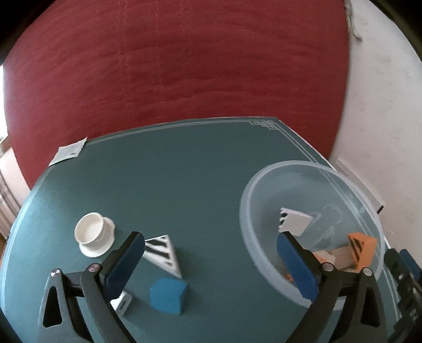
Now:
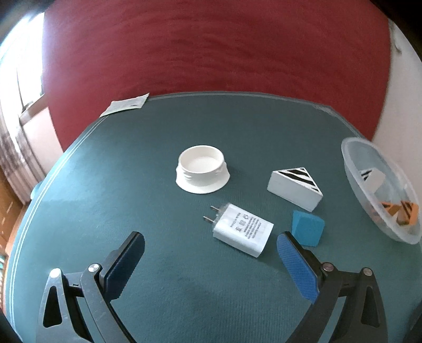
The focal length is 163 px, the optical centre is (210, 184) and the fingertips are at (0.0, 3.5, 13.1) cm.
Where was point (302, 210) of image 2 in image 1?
[172, 278]
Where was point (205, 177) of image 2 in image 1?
[92, 244]
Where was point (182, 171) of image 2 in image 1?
[77, 240]
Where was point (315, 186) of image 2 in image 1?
[170, 259]
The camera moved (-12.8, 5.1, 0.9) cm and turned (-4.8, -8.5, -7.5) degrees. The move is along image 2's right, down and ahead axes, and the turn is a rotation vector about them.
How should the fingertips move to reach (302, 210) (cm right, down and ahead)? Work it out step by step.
Same point in image 1: (172, 278)
Lens distortion: too large to triangulate
Depth ≈ 15.3 cm
Right of the camera ≈ 9.9 cm
Down from the camera ≈ 2.9 cm
Offset = (right, down, depth) − fingertips = (9.9, 2.9, 15.3) − (0.0, 3.5, 13.1) = (9.9, -0.6, 2.2) cm
Would the fingertips close on that exact spot? no
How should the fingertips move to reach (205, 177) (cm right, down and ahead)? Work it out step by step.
Same point in image 1: (92, 244)
Lens distortion: too large to triangulate
Depth ≈ 16.7 cm
Right of the camera = (x − centre x) × depth ÷ focal length = (205 − 210) × 16.7 ÷ 163 = -0.5 cm
Down from the camera = (y − centre y) × depth ÷ focal length = (177 − 184) × 16.7 ÷ 163 = -0.7 cm
Offset = (right, down, depth) − fingertips = (-0.5, -0.7, 16.7) − (0.0, 3.5, 13.1) = (-0.5, -4.2, 3.6) cm
Would the fingertips close on that exact spot? no
